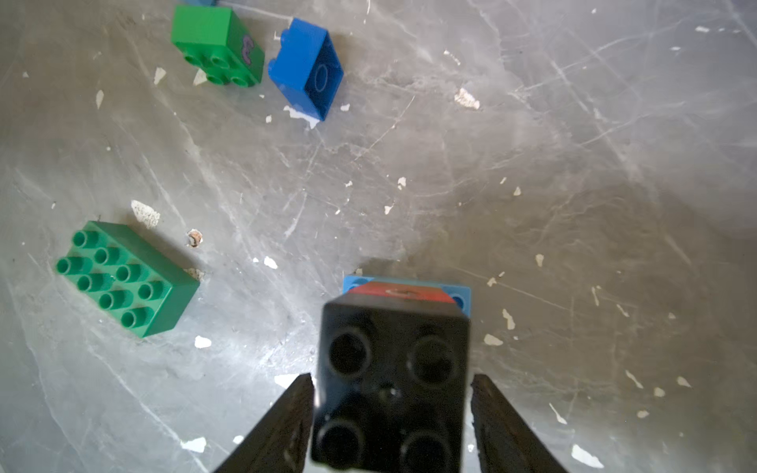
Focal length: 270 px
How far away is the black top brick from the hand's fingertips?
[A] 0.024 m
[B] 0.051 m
[A] 0.024 m
